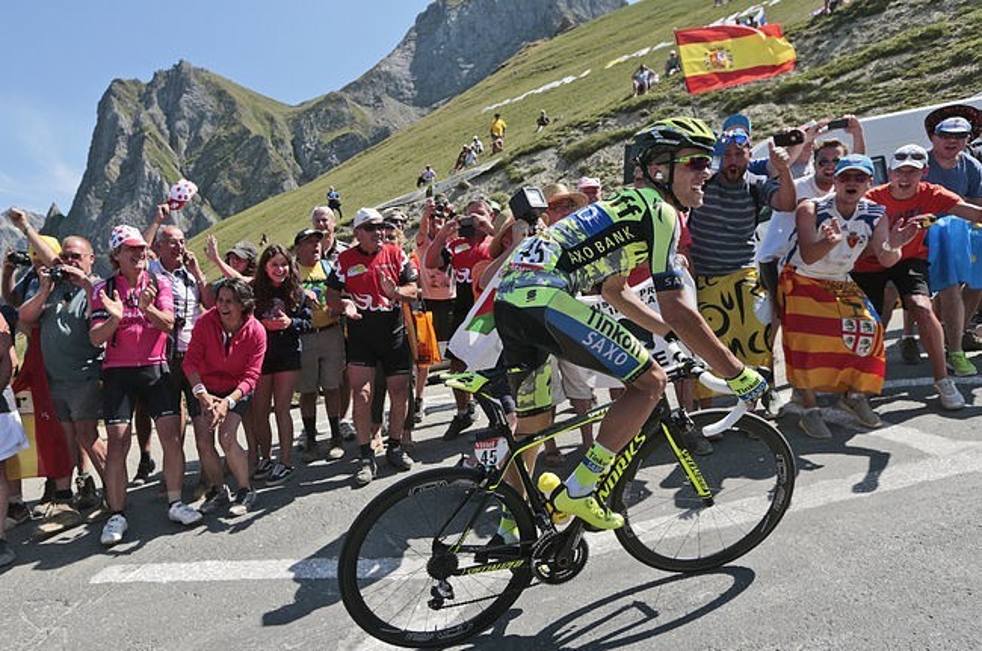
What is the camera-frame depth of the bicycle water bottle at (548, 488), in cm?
324.6
